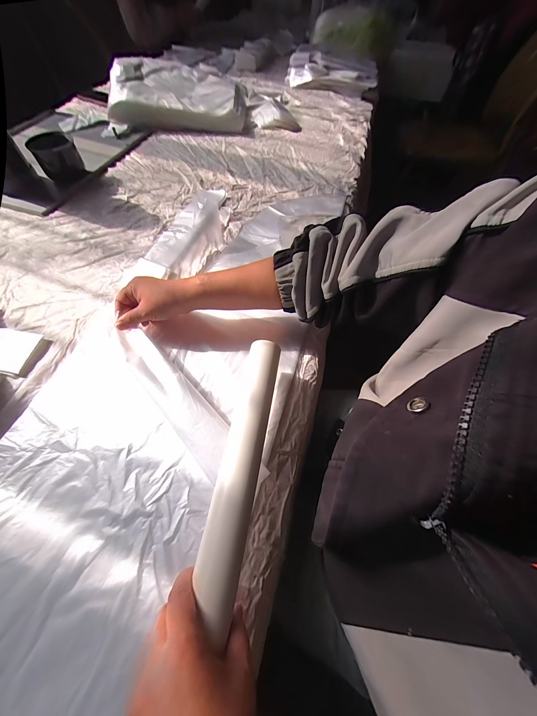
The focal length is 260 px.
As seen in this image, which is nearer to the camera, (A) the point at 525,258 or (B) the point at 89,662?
(A) the point at 525,258

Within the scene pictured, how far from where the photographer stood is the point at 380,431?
14.2cm

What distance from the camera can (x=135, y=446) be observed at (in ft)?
1.035

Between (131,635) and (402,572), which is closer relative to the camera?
(402,572)

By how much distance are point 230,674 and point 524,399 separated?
0.241m

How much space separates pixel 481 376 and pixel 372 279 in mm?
166

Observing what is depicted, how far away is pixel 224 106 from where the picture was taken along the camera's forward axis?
2.452ft

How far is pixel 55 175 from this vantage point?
1.909ft

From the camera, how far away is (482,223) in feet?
0.629

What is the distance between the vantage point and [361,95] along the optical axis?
3.145 ft

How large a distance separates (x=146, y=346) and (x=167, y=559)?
0.245 meters

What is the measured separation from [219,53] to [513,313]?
65.66 inches

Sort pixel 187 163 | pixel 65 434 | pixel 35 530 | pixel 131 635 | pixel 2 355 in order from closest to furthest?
pixel 131 635, pixel 35 530, pixel 65 434, pixel 2 355, pixel 187 163

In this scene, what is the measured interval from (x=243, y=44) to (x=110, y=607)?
1807 mm

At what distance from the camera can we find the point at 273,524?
0.285 m

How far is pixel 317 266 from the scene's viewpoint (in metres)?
0.290

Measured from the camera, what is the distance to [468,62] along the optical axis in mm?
1336

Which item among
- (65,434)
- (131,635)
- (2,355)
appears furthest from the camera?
(2,355)

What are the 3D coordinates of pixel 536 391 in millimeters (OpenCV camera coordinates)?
(105, 13, 102)

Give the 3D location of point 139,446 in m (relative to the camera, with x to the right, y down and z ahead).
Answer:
(-0.156, 0.108, 0.315)

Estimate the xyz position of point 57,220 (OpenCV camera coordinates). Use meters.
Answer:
(-0.432, -0.281, 0.534)

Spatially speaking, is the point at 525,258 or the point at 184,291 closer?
the point at 525,258

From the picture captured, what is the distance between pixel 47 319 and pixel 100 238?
0.205 m
